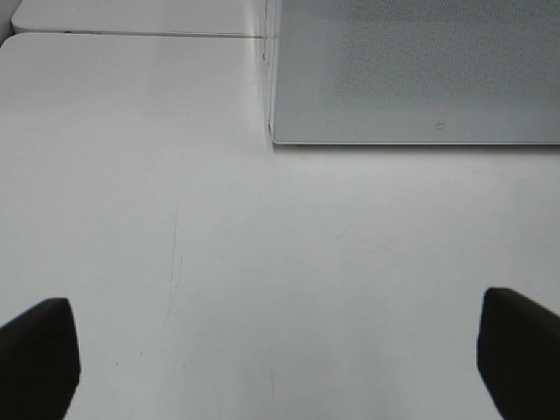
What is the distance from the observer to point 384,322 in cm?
37.0

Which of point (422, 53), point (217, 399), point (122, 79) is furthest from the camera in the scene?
point (122, 79)

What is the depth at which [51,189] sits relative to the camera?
447 millimetres

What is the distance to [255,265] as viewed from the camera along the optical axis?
39.8 cm

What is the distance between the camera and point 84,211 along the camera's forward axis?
0.431 metres

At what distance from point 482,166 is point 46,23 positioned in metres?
0.556

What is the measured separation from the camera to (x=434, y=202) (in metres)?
0.456

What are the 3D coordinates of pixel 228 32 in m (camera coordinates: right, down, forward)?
(-0.067, -0.231, 0.649)

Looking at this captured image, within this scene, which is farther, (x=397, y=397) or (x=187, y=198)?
(x=187, y=198)

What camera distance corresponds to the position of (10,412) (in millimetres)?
94

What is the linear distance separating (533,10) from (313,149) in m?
0.216

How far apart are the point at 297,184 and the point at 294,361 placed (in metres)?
0.169

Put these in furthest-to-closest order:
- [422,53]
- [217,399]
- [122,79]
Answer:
[122,79]
[422,53]
[217,399]

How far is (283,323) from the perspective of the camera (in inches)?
14.42

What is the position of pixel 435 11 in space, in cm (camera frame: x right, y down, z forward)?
(12.1, -15.4, 39.0)

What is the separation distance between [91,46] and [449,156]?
43.0 cm

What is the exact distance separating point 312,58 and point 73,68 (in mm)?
310

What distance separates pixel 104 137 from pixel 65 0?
312mm

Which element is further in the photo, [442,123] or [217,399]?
[442,123]

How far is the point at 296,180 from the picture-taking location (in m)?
0.465

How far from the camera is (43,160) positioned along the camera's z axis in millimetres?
471

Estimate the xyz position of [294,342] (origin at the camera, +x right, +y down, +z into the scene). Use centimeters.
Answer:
(1.0, 9.2, 35.7)

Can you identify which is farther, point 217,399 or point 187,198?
point 187,198
